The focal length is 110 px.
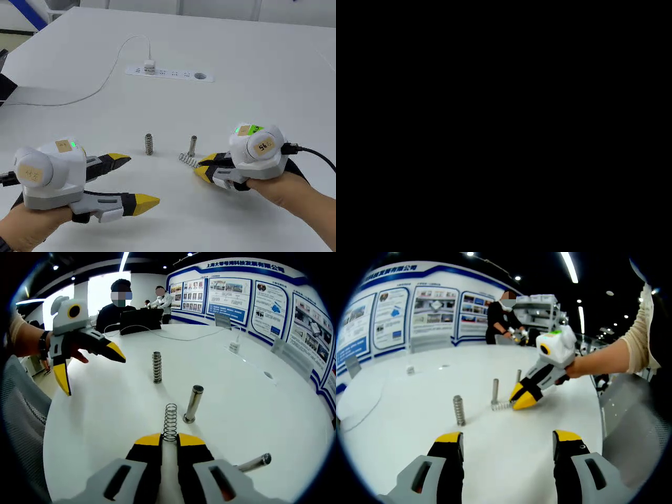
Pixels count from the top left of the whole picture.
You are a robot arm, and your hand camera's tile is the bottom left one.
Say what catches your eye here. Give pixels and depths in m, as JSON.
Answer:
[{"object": "loose spring", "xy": [169, 421], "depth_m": 0.142}, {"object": "bare pin", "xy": [193, 403], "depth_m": 0.118}]

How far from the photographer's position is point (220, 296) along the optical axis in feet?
5.700

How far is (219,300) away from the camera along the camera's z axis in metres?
1.800

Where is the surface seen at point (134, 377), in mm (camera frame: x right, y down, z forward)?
(-71, -9, 215)

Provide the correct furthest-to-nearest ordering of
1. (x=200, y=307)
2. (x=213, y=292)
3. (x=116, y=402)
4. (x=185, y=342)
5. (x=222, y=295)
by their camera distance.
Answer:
(x=200, y=307)
(x=213, y=292)
(x=222, y=295)
(x=185, y=342)
(x=116, y=402)

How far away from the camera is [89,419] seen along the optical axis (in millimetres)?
127

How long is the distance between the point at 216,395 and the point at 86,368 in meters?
0.318

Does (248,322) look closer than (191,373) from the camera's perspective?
No

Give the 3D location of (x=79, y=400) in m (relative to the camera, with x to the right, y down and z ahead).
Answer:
(-0.167, 0.034, 0.152)

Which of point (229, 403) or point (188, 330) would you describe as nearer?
point (229, 403)

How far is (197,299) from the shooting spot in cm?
237.2

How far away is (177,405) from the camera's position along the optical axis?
0.164 m

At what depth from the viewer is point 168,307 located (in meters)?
1.981

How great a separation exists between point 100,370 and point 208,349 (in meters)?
0.339

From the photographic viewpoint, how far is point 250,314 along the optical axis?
1336mm

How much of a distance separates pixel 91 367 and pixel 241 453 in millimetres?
355

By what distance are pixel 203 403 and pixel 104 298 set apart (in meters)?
4.742

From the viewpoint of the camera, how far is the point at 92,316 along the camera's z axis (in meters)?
2.910
